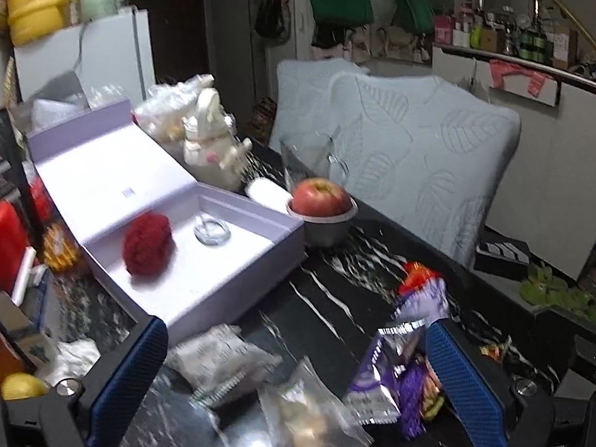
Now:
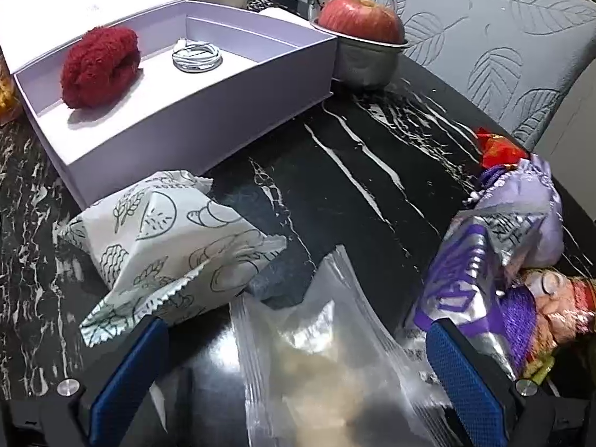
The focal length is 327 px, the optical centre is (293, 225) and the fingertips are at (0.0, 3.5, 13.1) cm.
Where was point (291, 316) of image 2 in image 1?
[285, 387]
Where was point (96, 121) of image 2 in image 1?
[152, 285]
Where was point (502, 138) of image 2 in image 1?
[419, 266]
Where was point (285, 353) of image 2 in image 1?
[284, 405]
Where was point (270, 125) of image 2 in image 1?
[269, 287]
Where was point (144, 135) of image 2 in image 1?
[201, 308]
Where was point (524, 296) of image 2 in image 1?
[420, 366]
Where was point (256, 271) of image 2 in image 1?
[269, 373]
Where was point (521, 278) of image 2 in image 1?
[421, 355]
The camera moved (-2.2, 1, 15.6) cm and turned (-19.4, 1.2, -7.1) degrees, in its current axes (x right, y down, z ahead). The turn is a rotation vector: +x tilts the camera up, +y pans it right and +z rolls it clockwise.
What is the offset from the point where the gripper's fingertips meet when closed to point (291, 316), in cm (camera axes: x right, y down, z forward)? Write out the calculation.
Same point in image 1: (285, 387)
Lens distortion: too large to triangulate
Depth by eye ~ 14.8 cm
Right of the camera = (x - centre x) * depth / focal length = (291 - 293) * 14.8 / 327 = -0.1 cm
Down from the camera = (y - centre y) * depth / focal length = (316 - 225) * 14.8 / 327 = 4.1 cm
From the fingertips = (right, down, depth) - fingertips = (-0.1, 4.1, 14.8) - (0.0, 3.5, 13.1) = (-0.1, 0.6, 1.7) cm
Between the fingers? maybe
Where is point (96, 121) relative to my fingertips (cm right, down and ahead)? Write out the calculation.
Same point in image 1: (152, 285)
Lens distortion: too large to triangulate
Depth by eye ~ 23.3 cm
Right of the camera ~ -16.9 cm
Down from the camera ~ -8.9 cm
From the fingertips = (right, down, depth) - fingertips = (-16.9, -8.9, 23.3) - (0.0, 3.5, 13.1) = (-16.9, -12.4, 10.2) cm
Between the fingers? no
